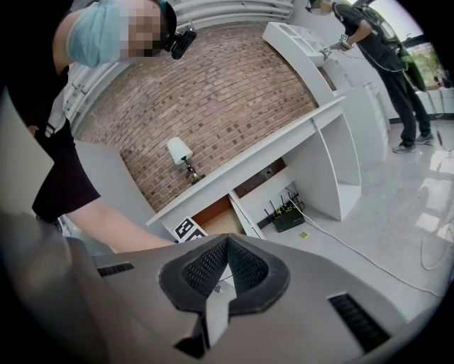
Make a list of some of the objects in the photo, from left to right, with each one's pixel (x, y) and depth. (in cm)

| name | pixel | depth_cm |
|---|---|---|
| table lamp | [180, 153] | 74.5 |
| black and white marker board | [188, 229] | 25.7 |

